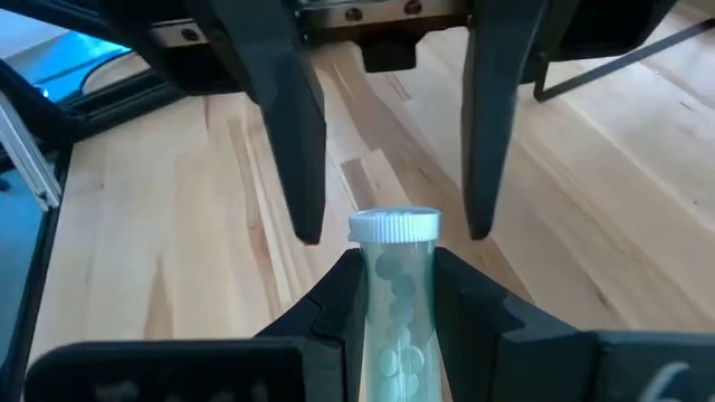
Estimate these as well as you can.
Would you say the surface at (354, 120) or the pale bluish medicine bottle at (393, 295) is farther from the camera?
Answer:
The surface at (354, 120) is the farther one.
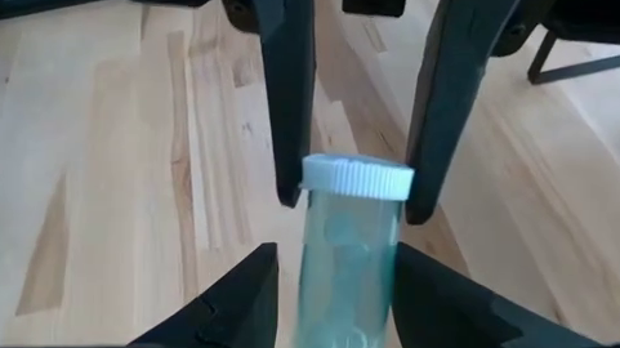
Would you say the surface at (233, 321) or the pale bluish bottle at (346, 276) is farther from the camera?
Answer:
The pale bluish bottle at (346, 276) is the farther one.
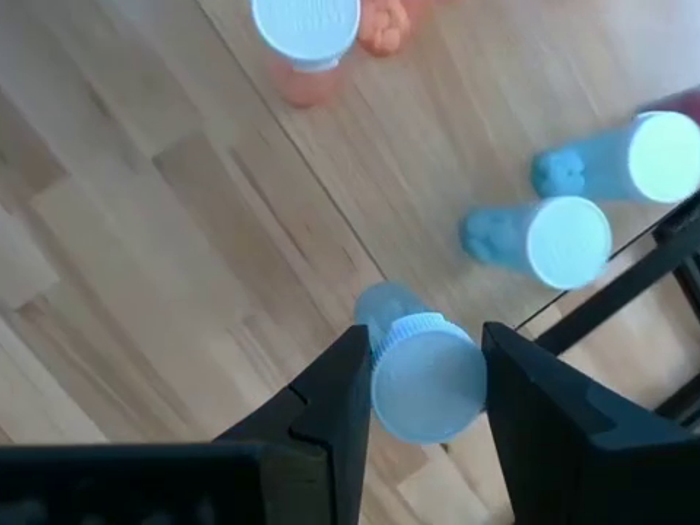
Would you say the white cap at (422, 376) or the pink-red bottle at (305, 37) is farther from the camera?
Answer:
The pink-red bottle is the farther one.
